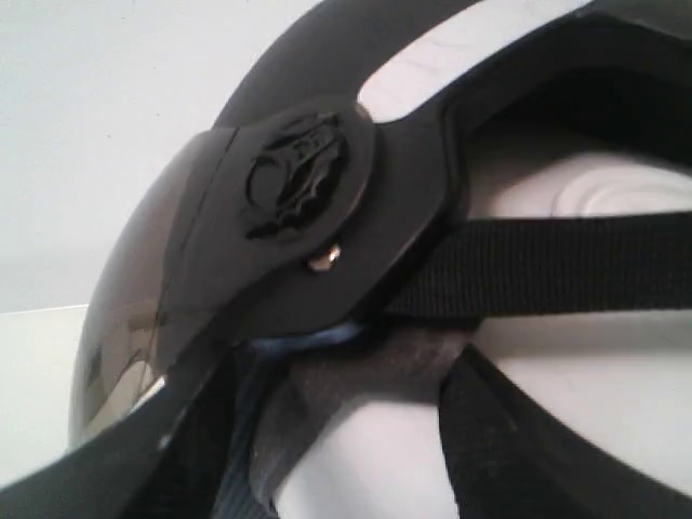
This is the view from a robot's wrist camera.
1. Left/right offset of the chin strap at (580, 265) with respect to the end effector (cm)? Tell me briefly.
For the chin strap at (580, 265): 4.1 cm to the right.
2. How far above or below the gripper's pointing line is the chin strap at (580, 265) in the wrist camera image (cm)? Tell me briefly.
Target offset 3.4 cm up.
